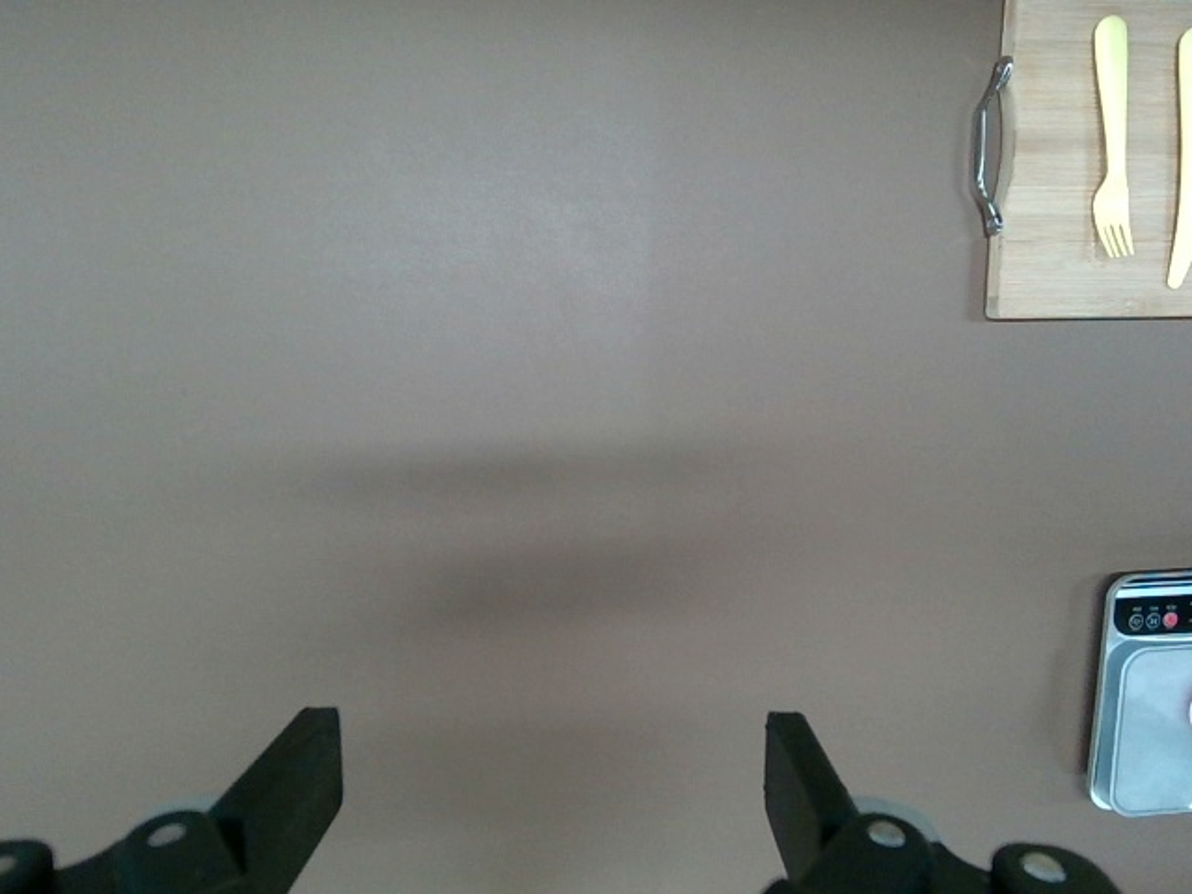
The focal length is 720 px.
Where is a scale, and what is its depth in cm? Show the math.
Pixel: (1138, 736)
Edge pixels: (1139, 574), (1139, 816)
Span in pixels = 816 - 574 = 242 px
True span ≈ 19.9 cm
Depth = focal length · true span / span in pixels = 720 · 19.9 / 242 = 59.2 cm
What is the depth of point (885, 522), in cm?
54.5
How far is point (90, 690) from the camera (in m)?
0.507
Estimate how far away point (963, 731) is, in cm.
58.3
